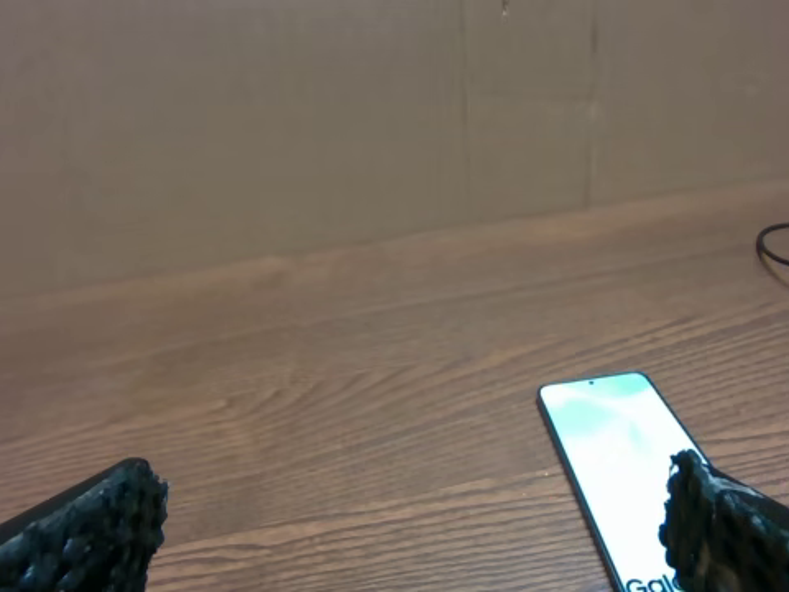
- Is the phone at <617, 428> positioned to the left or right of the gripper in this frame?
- right
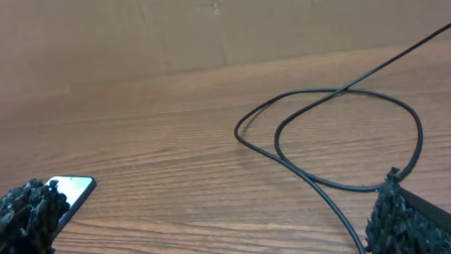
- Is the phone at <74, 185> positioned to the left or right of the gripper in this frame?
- left
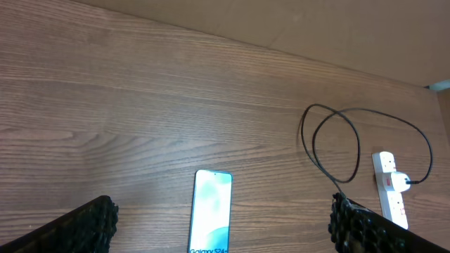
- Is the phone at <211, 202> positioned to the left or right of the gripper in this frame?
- left
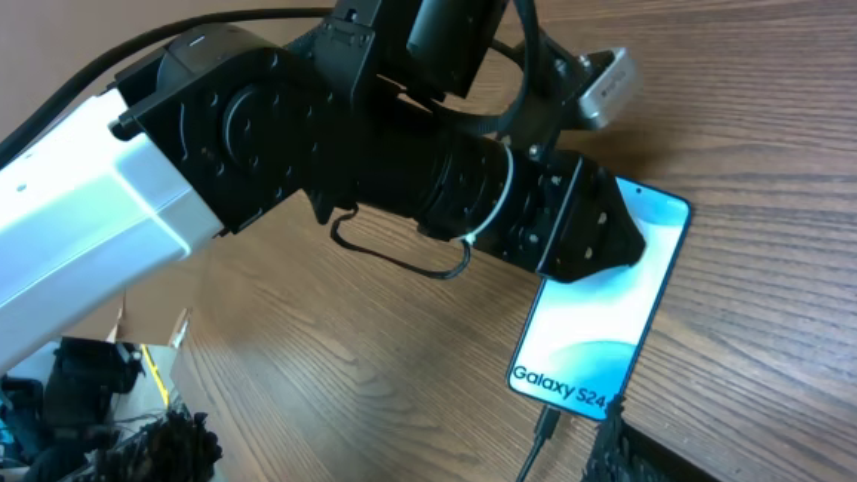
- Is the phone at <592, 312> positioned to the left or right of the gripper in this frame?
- right
